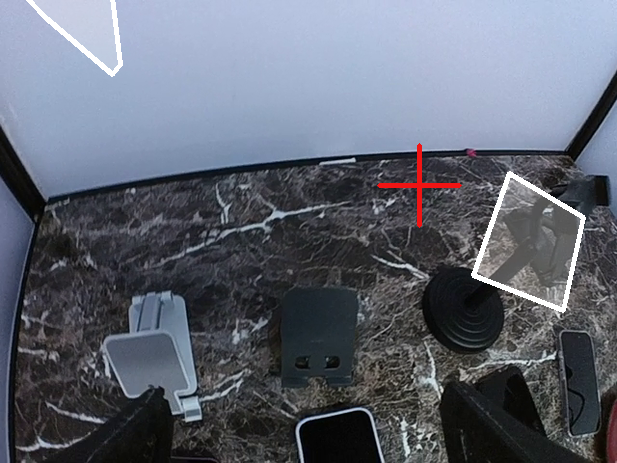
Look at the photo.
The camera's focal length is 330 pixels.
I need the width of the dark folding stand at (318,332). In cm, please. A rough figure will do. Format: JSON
{"answer_cm": 7}

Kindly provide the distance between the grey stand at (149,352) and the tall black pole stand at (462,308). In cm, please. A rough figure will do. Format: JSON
{"answer_cm": 33}

